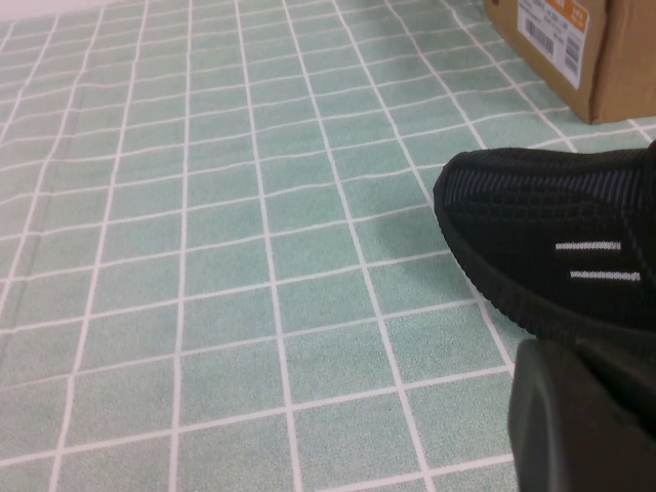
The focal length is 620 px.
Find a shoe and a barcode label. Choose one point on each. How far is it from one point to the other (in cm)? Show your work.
Shoe: pixel (549, 231), depth ≈ 25.9 cm
Barcode label: pixel (572, 48), depth ≈ 38.6 cm
Gap across the image ≈ 13.2 cm
Depth gap = 38.6 − 25.9 = 12.7 cm
Distance = √(gap across the image² + depth gap²) = √(13.2² + 12.7²) = 18.3 cm
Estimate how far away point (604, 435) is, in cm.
8.0
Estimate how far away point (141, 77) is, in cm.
52.1
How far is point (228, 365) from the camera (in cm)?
27.8
